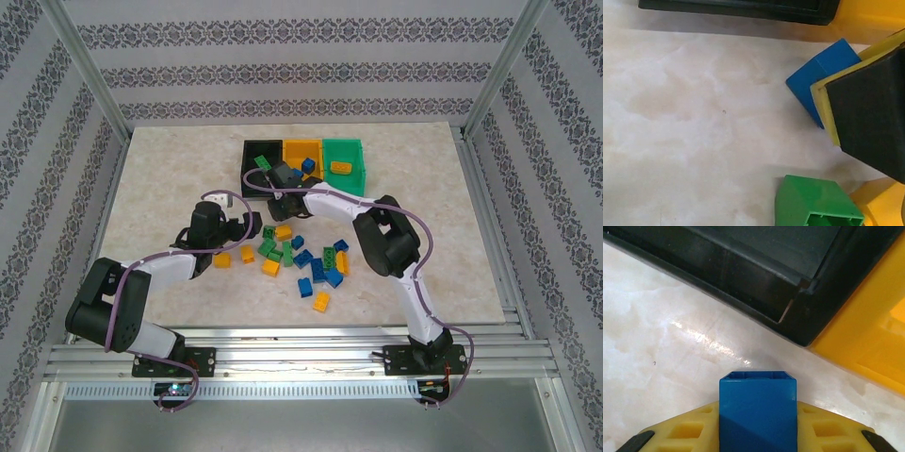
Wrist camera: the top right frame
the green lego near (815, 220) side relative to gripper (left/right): right
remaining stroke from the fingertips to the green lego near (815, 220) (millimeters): 45
